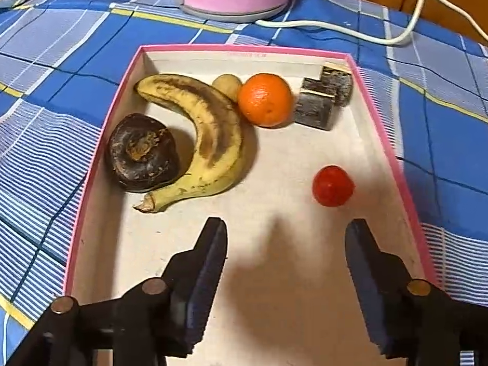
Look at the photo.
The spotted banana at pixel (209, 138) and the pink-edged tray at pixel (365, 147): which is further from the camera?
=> the pink-edged tray
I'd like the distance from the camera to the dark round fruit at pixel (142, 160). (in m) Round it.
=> 0.18 m
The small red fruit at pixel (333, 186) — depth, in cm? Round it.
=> 19 cm
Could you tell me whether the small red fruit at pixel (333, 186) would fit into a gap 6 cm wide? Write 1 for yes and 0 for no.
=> 1
